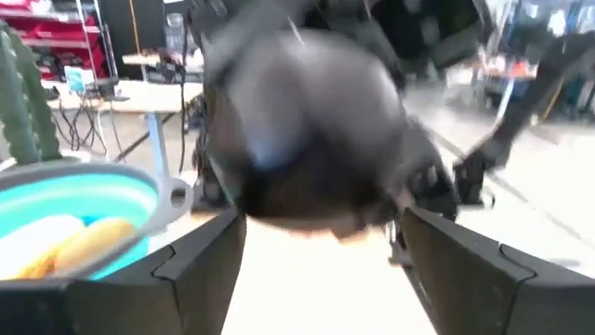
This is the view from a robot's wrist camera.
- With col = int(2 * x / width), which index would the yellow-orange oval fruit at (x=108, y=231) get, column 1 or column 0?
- column 0
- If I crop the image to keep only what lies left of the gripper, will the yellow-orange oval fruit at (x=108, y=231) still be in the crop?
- yes
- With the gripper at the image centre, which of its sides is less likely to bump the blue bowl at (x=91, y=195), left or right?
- right
